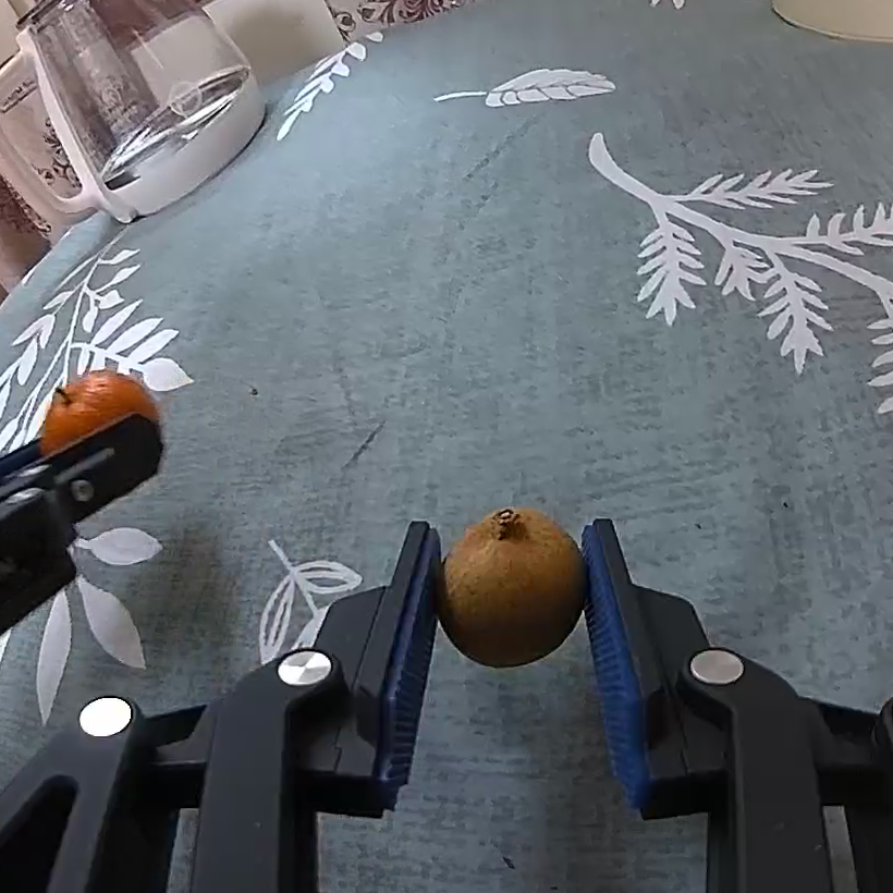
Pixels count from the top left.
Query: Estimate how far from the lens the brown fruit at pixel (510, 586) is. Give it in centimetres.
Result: Roughly 10.7 centimetres from the viewpoint.
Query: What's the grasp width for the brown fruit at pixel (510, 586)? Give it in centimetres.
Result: About 2.6 centimetres across.
